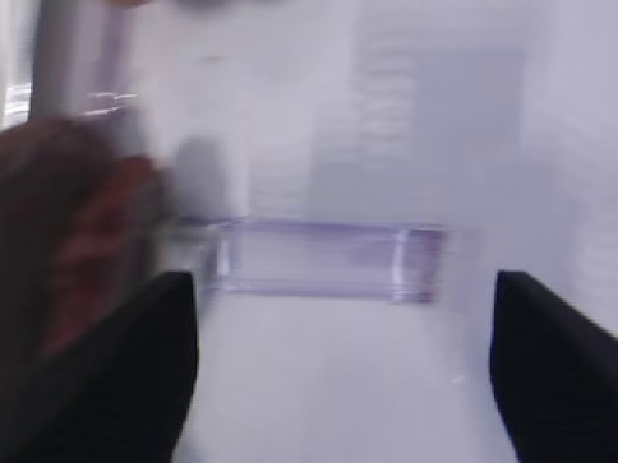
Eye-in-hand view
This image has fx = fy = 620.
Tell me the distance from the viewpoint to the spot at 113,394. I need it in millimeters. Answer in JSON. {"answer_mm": 86}
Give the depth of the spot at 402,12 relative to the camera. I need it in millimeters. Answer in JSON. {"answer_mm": 258}
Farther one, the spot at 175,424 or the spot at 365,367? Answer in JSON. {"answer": "spot at 365,367"}
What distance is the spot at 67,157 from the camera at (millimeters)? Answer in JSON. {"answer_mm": 205}
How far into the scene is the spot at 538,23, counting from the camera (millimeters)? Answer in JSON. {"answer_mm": 258}
